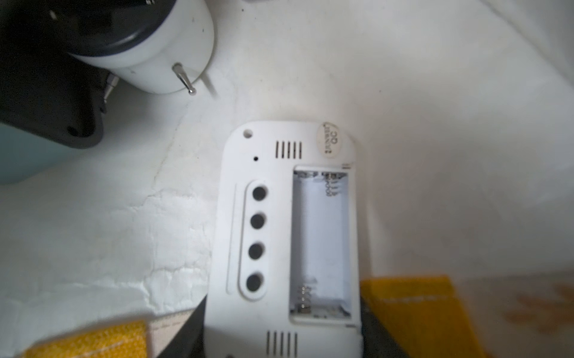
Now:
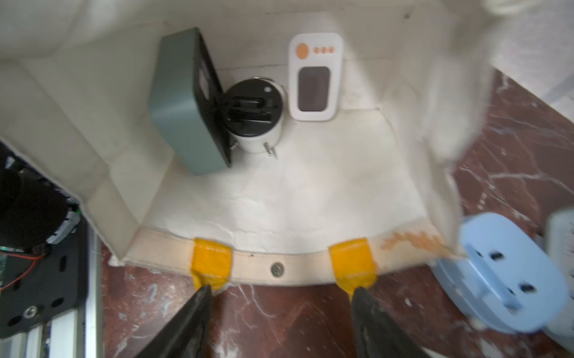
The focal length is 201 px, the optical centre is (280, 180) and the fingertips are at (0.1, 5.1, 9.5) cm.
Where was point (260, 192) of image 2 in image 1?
[194, 176]
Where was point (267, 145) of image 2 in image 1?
[182, 70]
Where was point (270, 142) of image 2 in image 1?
[189, 61]
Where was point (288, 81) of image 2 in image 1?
out of view
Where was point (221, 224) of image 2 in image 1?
[113, 276]
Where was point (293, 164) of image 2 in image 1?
[250, 101]
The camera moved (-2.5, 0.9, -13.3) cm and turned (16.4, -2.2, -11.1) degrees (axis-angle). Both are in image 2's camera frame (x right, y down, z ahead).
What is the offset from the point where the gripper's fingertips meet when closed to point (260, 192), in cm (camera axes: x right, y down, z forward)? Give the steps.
In image 1: (194, 176)
Lens distortion: small
With the camera's turn undone = (194, 176) rotated by (-16.4, 2.2, 11.1) degrees = (198, 218)
Parallax in x = 198 - 260 = -62 px
Pixels from centre = 198 - 280 = -82 px
Depth = (focal length × move right - pixels from centre × move ahead) / parallax = (201 × (-2.5) - (-82) × (-13.3)) / (-62) = (-502.5 - 1090.6) / (-62) = -1593.1 / (-62) = 25.7 cm
Right of the camera = (x - centre x) × depth / focal length = (260 - 280) × 25.7 / 201 = -2.6 cm
Down from the camera = (y - centre y) × depth / focal length = (192 - 180) × 25.7 / 201 = 1.5 cm
Offset = (right, down, depth) - fingertips = (-2.6, 1.5, 25.7) - (0.1, 5.1, 9.5) = (-2.7, -3.6, 16.2) cm
Is that point where the fingertips would close? no
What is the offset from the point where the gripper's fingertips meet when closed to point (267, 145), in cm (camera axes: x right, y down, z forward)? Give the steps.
In image 1: (182, 70)
Lens distortion: small
With the camera's turn undone = (182, 70) rotated by (-16.4, 2.2, 11.1) degrees = (216, 124)
Parallax in x = 216 - 267 = -51 px
Pixels from centre = 216 - 280 = -64 px
Depth = (focal length × move right - pixels from centre × move ahead) / parallax = (201 × (-2.5) - (-64) × (-13.3)) / (-51) = (-502.5 - 851.2) / (-51) = -1353.7 / (-51) = 26.5 cm
Right of the camera ≈ -1.7 cm
Down from the camera ≈ -4.2 cm
Offset = (right, down, depth) - fingertips = (-1.7, -4.2, 26.5) - (0.1, 5.1, 9.5) = (-1.8, -9.3, 17.0) cm
Is that point where the fingertips would close? no
